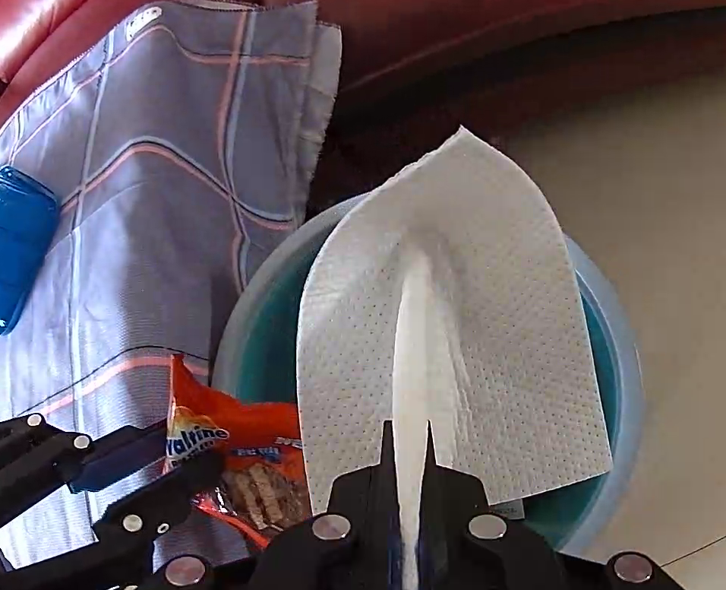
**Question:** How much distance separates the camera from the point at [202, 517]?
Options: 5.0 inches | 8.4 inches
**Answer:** 8.4 inches

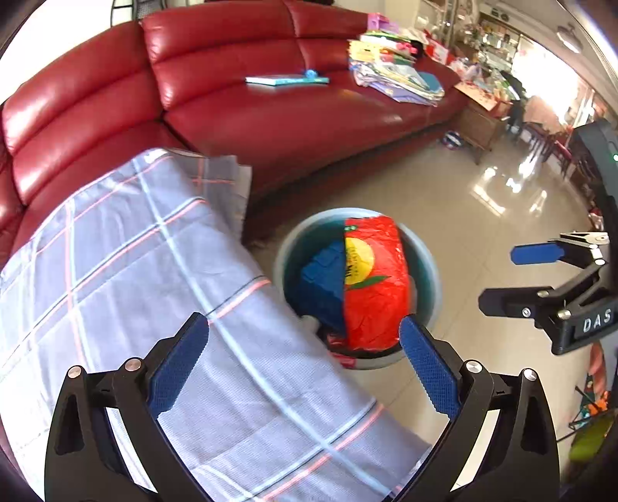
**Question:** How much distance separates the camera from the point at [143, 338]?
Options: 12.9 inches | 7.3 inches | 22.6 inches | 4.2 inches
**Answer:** 7.3 inches

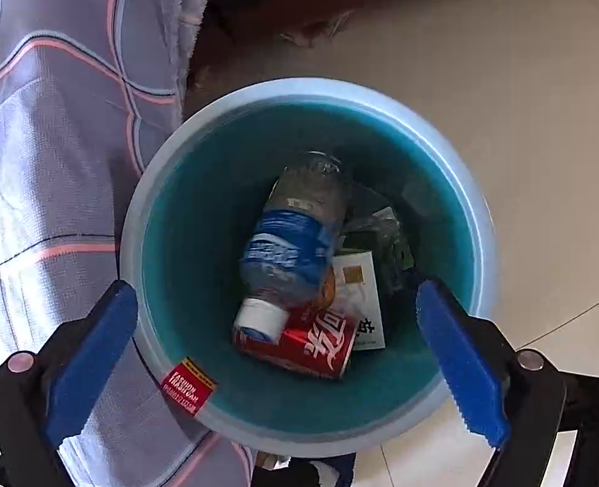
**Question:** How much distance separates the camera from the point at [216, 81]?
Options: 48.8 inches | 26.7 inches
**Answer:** 26.7 inches

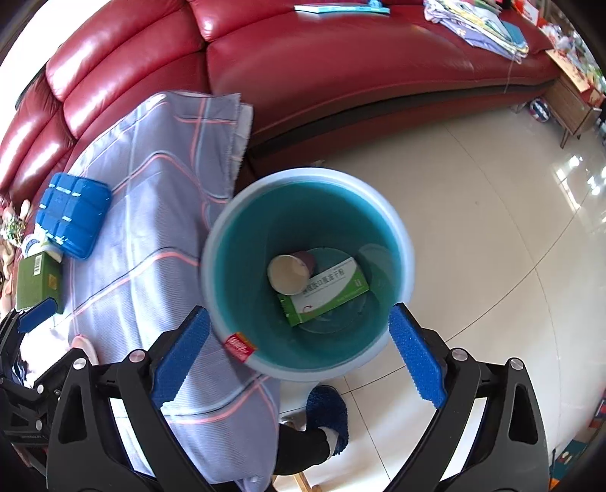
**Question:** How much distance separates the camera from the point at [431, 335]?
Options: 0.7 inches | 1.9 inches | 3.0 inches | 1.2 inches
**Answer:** 3.0 inches

